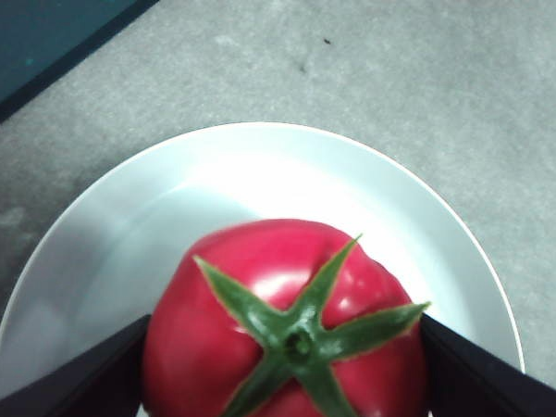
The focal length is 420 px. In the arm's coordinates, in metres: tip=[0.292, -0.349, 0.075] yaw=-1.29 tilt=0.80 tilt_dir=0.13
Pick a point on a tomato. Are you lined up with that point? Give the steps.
Tomato: pixel (282, 338)
Spot straight below the gripper: (287, 323)
Error right in the image ≈ -0.006 m
Error up in the image ≈ -0.011 m
Image right, in the arm's axes = (cos(yaw), sin(yaw)) = (cos(-1.29), sin(-1.29)) = (0.277, -0.961)
Image up, in the arm's axes = (-sin(yaw), cos(yaw)) = (0.961, 0.277)
Move = error right × image right + error up × image up = -0.006 × (0.277, -0.961) + (-0.011) × (0.961, 0.277) = (-0.012, 0.003) m
Target = tip + move = (0.292, -0.349) + (-0.012, 0.003) = (0.280, -0.346) m
Distance to move = √((-0.012)² + 0.003²) = 0.012 m
Lined up (within 0.02 m)? 0.012 < 0.02, so yes
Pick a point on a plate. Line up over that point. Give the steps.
Plate: pixel (99, 271)
Spot straight below the gripper: (287, 323)
Error right in the image ≈ -0.066 m
Error up in the image ≈ 0.025 m
Image right, in the arm's axes = (cos(yaw), sin(yaw)) = (cos(-1.29), sin(-1.29)) = (0.277, -0.961)
Image up, in the arm's axes = (-sin(yaw), cos(yaw)) = (0.961, 0.277)
Move = error right × image right + error up × image up = -0.066 × (0.277, -0.961) + 0.025 × (0.961, 0.277) = (0.006, 0.070) m
Target = tip + move = (0.292, -0.349) + (0.006, 0.070) = (0.298, -0.279) m
Distance to move = √(0.006² + 0.070²) = 0.070 m
Lined up before moving (within 0.02 m)? 0.070 ≥ 0.02, so no
